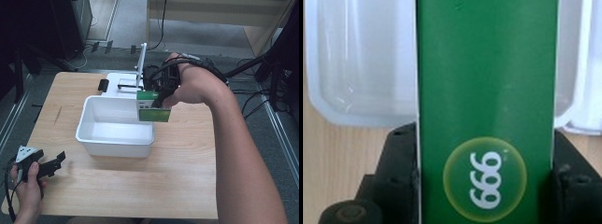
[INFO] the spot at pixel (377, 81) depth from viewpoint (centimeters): 34
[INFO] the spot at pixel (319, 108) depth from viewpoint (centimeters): 22
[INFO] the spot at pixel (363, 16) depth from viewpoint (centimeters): 34
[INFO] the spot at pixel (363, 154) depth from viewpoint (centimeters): 35
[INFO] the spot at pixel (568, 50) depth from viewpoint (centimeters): 26
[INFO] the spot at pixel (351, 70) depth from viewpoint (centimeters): 34
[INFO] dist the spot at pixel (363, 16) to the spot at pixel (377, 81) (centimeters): 6
